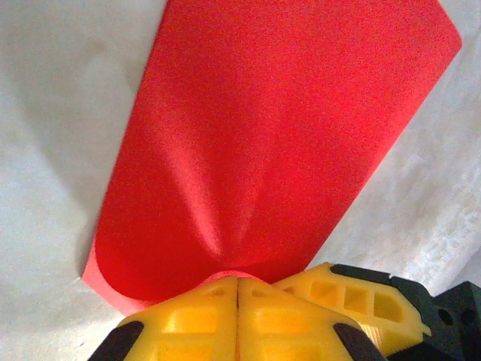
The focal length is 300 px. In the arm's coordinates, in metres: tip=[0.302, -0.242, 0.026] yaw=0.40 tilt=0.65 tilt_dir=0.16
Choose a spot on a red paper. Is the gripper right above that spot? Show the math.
Red paper: at (273, 104)
Going straight down, the gripper lands at: (218, 268)
Gap right in the picture ≈ 0.019 m
Gap up in the picture ≈ 0.054 m
Picture right, in the arm's axes = (cos(yaw), sin(yaw)) = (cos(0.40), sin(0.40)) = (0.921, 0.389)
Picture up, in the arm's axes = (-sin(yaw), cos(yaw)) = (-0.389, 0.921)
Move = gap right × picture right + gap up × picture up = 0.019 × (0.921, 0.389) + 0.054 × (-0.389, 0.921) = (-0.004, 0.057) m
Target = tip + move = (0.302, -0.242) + (-0.004, 0.057) = (0.298, -0.185) m
Distance to move = √((-0.004)² + 0.057²) = 0.057 m
Lined up (within 0.02 m)? 0.057 ≥ 0.02, so no
